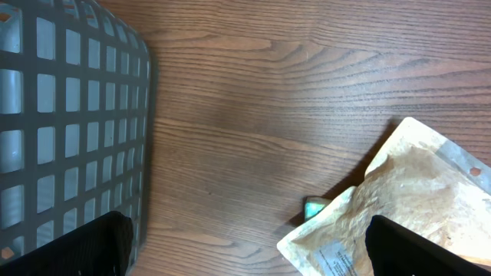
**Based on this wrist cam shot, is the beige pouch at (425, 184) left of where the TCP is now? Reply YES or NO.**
NO

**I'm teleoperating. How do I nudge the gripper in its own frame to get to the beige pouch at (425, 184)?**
right 17.3 centimeters, down 7.2 centimeters, forward 12.3 centimeters

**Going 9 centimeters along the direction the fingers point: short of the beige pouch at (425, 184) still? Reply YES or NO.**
YES

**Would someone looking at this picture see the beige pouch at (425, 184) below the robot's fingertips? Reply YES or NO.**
NO

